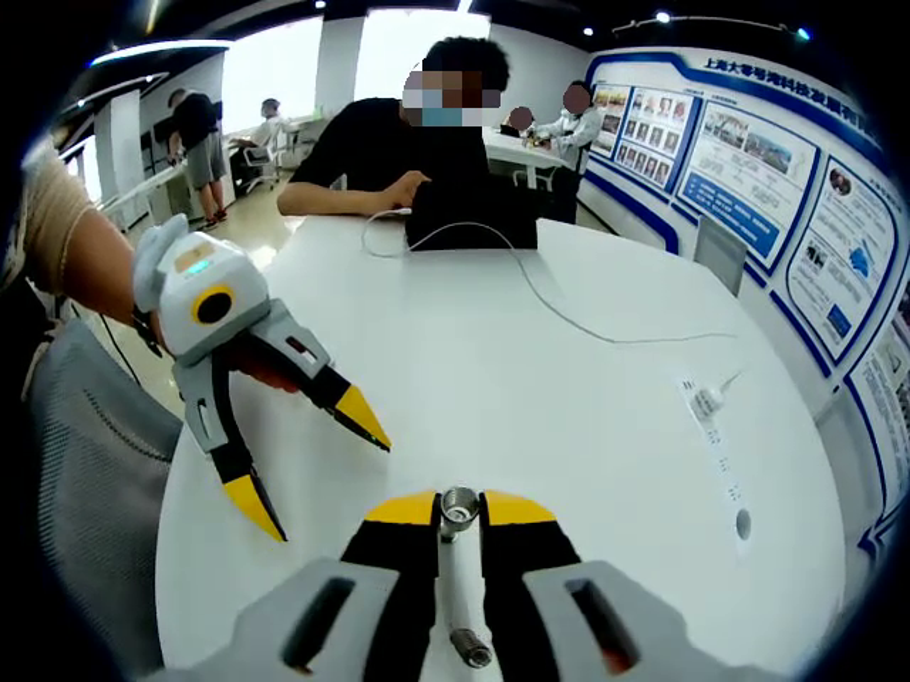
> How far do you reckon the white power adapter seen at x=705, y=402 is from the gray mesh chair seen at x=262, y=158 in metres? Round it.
My estimate is 4.31m.
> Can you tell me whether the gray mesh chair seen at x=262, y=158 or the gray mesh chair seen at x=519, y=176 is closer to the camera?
The gray mesh chair seen at x=519, y=176 is nearer the lens.
